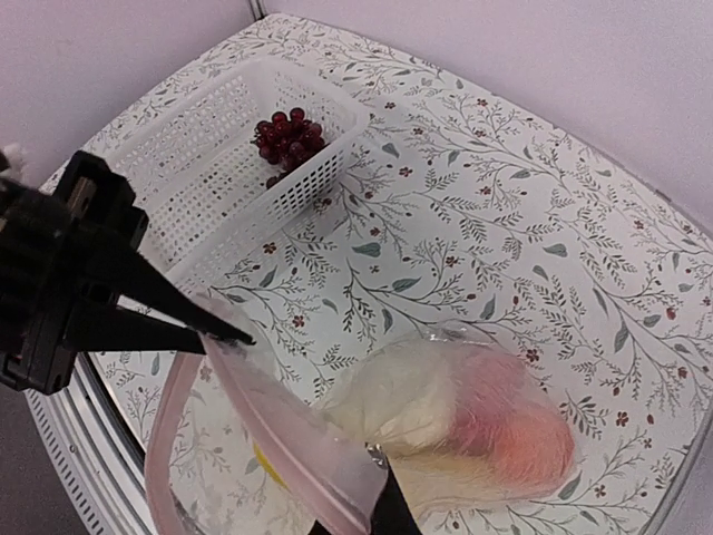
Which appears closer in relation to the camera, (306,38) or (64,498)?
(64,498)

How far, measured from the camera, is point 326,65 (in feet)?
2.077

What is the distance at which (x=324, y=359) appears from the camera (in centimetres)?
38.6

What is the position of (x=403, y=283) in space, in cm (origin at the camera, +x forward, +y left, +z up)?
(41.5, -5.0, -2.1)

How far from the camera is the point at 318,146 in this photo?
18.16 inches

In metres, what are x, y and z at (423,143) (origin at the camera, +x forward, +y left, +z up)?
(0.509, -0.092, 0.170)

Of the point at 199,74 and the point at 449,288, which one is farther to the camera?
the point at 199,74

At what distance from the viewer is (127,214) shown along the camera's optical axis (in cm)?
16.9

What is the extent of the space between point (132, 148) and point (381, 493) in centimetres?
54.2

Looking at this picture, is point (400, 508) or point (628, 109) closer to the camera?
point (400, 508)

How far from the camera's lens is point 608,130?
0.451 m

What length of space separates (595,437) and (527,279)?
0.191 meters

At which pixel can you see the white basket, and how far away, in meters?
[191, 156], 0.533 meters

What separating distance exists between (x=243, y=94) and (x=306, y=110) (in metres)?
0.124

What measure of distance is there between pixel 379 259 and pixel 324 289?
71 mm

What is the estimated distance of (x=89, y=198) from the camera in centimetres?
13.9

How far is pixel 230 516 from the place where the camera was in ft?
1.035

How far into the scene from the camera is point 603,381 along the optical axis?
0.332 metres
